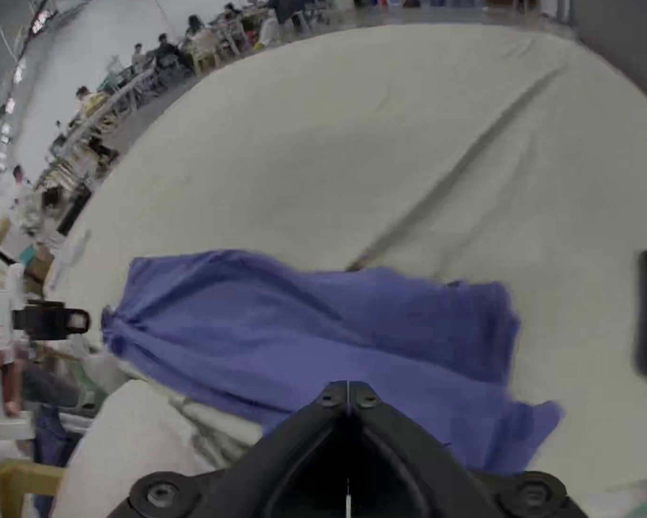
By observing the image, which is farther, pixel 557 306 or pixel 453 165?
pixel 453 165

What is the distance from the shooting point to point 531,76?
350mm

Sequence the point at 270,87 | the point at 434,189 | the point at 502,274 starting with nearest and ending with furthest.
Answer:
the point at 502,274
the point at 434,189
the point at 270,87

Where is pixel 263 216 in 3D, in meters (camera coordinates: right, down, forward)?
(-0.092, -0.065, 0.402)

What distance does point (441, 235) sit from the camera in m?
0.266

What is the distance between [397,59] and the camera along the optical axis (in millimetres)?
548

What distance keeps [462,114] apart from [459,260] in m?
0.274

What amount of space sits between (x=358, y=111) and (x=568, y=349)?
49.4cm

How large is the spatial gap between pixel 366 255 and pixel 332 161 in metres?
0.191

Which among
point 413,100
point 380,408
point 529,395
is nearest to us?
point 380,408

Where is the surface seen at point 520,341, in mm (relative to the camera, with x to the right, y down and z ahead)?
(170, 72, 184)

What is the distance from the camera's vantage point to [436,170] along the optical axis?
12.39 inches

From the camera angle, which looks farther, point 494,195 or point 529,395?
point 494,195

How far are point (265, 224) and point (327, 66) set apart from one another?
60.1cm

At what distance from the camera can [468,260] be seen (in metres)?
0.242

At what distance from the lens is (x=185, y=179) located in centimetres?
61.4

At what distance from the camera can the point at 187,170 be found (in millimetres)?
641

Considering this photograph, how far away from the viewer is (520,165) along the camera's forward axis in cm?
27.0

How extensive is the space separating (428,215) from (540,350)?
0.185m

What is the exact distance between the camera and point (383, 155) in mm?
367

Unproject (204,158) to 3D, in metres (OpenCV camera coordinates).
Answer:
(-0.315, -0.263, 0.632)

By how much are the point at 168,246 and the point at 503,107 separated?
2.176 feet

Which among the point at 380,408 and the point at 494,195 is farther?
the point at 494,195
